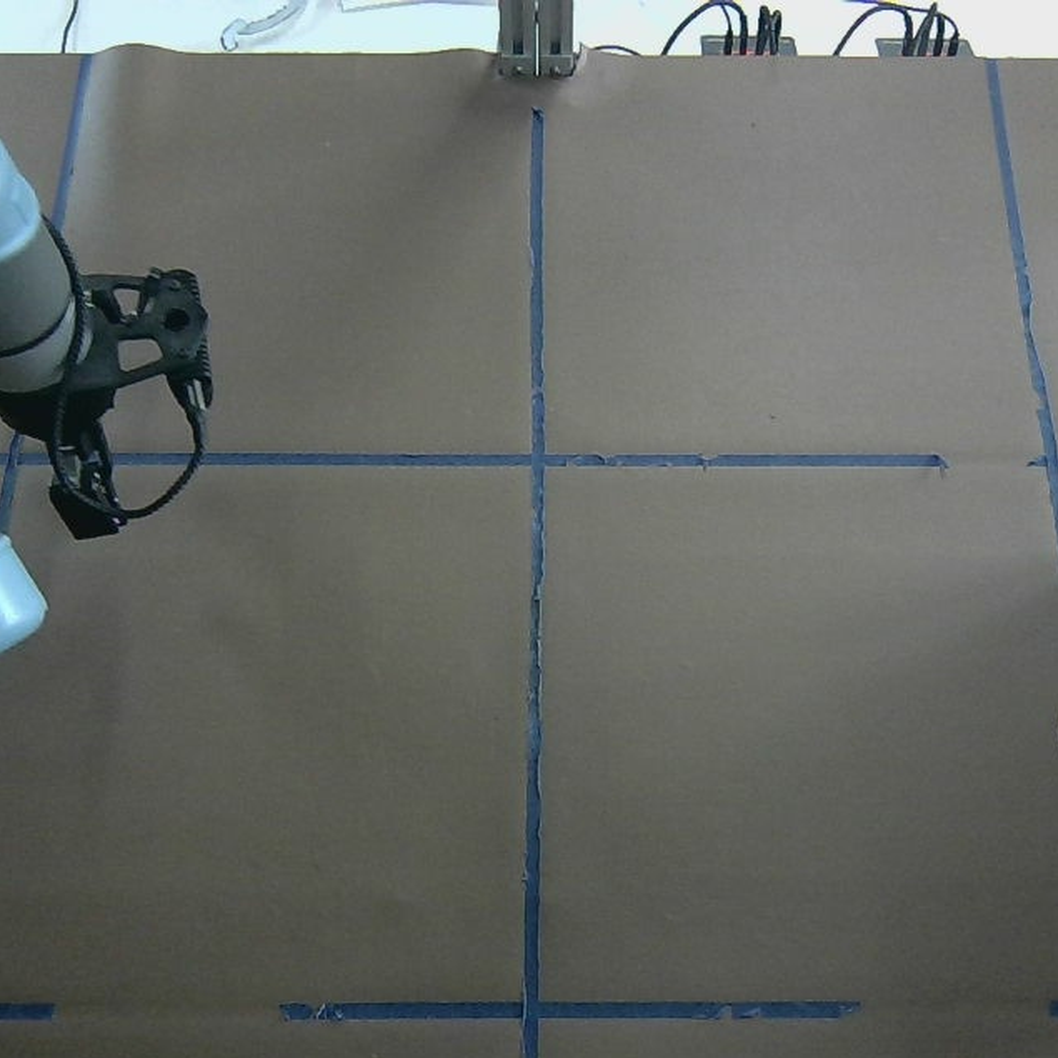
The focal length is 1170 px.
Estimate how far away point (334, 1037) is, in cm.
74.9
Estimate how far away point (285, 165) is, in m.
0.993
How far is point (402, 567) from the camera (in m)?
0.865
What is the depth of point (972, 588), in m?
0.864
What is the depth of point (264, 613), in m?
0.853
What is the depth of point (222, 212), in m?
0.978
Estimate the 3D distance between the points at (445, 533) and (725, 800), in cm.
28.5
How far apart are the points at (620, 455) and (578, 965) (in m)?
0.377
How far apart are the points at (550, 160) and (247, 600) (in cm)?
45.8
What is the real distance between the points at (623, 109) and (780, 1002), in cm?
74.7
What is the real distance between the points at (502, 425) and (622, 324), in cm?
13.4
